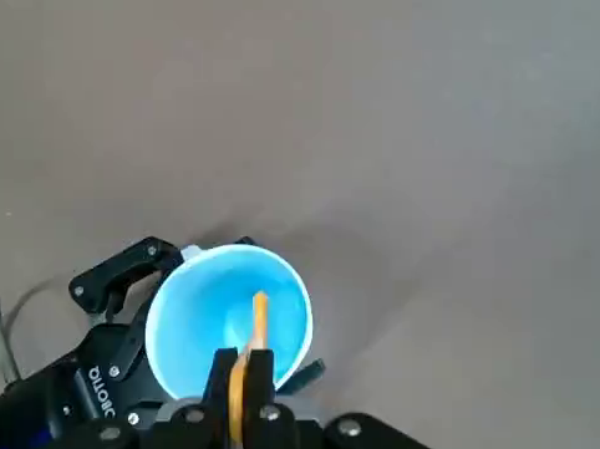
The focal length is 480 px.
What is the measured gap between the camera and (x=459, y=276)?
0.29 meters

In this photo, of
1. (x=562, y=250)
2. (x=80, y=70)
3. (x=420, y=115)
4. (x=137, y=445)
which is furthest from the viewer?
(x=80, y=70)

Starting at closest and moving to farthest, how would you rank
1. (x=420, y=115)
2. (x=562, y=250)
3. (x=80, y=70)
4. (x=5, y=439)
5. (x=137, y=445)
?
(x=137, y=445) → (x=5, y=439) → (x=562, y=250) → (x=420, y=115) → (x=80, y=70)

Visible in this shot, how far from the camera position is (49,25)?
36.7 cm

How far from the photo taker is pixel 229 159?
324mm

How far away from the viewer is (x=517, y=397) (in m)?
0.28

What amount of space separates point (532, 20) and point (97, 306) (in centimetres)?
30.5

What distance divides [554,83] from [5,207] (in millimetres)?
389

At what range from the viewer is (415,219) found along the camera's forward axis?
297 millimetres

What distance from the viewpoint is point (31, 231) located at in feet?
1.14

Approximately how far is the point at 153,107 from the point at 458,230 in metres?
0.22

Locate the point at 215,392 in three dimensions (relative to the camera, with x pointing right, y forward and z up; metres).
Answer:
(-0.021, 0.123, -0.043)

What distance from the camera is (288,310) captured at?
0.23 meters

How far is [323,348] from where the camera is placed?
29.9 cm

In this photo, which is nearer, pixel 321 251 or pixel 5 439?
pixel 5 439

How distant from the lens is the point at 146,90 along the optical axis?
343mm

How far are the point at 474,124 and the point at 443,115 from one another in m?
0.02

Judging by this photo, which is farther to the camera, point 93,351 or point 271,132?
point 271,132

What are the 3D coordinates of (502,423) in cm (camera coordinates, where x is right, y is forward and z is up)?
(11.1, 27.6, -11.0)

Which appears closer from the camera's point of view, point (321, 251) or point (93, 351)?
point (93, 351)

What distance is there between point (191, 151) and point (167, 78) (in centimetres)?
5.9

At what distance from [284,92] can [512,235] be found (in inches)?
6.61

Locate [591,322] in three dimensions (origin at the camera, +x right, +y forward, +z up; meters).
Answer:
(0.159, 0.273, -0.053)
